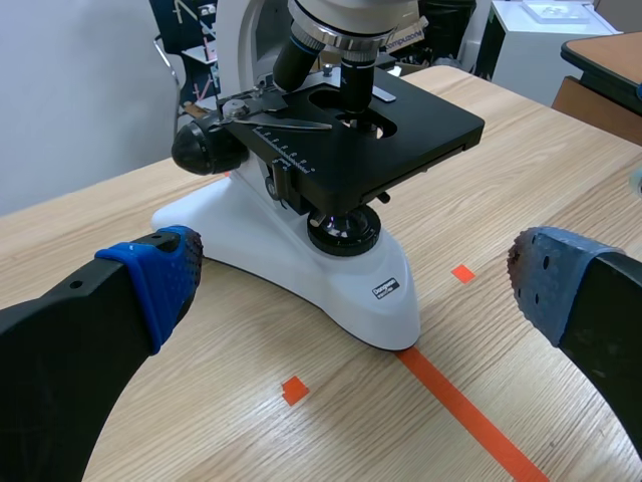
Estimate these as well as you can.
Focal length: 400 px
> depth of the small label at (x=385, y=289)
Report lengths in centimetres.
approx. 32.4 centimetres
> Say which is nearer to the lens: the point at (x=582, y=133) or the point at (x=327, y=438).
the point at (x=327, y=438)
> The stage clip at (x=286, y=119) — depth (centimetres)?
approx. 25.8 centimetres
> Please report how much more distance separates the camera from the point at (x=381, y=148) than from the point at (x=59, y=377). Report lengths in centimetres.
approx. 17.1 centimetres
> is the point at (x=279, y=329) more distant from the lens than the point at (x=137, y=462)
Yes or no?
yes
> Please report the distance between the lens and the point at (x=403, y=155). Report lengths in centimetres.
approx. 23.5 centimetres
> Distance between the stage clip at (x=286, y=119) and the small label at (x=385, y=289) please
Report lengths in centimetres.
approx. 15.5 centimetres
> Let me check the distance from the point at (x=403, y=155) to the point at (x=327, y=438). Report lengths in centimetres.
approx. 21.1 centimetres
